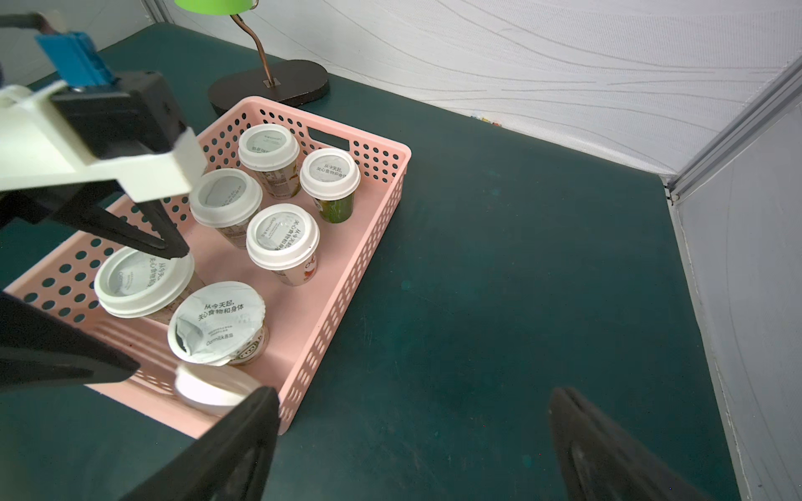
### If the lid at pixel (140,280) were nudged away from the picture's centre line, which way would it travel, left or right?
Left

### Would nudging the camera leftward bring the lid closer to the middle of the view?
Yes

